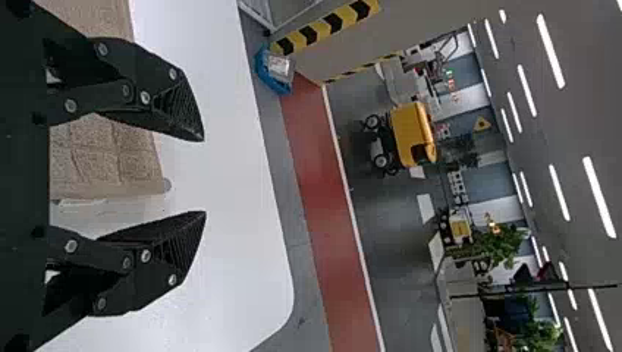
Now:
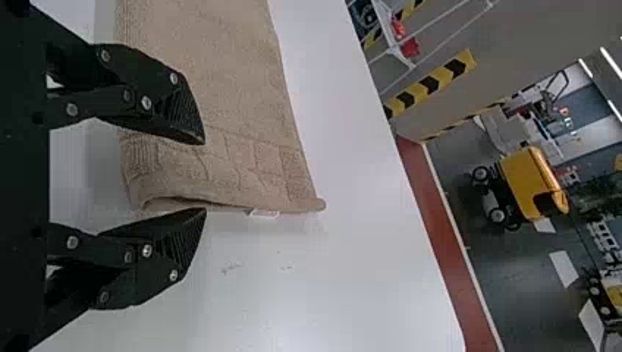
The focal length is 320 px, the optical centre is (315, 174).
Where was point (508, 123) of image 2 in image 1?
[404, 77]
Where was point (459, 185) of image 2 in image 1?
[352, 130]
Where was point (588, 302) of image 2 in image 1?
[437, 234]
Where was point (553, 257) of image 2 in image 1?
[419, 198]
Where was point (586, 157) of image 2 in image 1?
[458, 117]
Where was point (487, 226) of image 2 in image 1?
[371, 170]
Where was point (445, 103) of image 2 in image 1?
[346, 46]
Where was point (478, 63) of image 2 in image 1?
[383, 8]
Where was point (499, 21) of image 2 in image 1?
out of view
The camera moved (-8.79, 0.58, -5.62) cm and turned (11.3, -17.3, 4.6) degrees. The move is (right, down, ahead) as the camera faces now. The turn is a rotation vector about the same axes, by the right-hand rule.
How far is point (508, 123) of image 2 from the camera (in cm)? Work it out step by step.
In image 1: (404, 77)
Lens distortion: small
Without the rotation = (404, 77) rotated by (-11.3, 17.3, -4.6) degrees = (508, 123)
Disparity in x = 508 - 508 = 0 px, too small to triangulate
Depth: about 609.3 cm
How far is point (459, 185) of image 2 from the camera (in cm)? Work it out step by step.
In image 1: (352, 130)
Lens distortion: small
Without the rotation = (352, 130) rotated by (-11.3, 17.3, -4.6) degrees = (455, 186)
Disparity in x = 455 - 459 = -4 px, too small to triangulate
Depth: about 348.3 cm
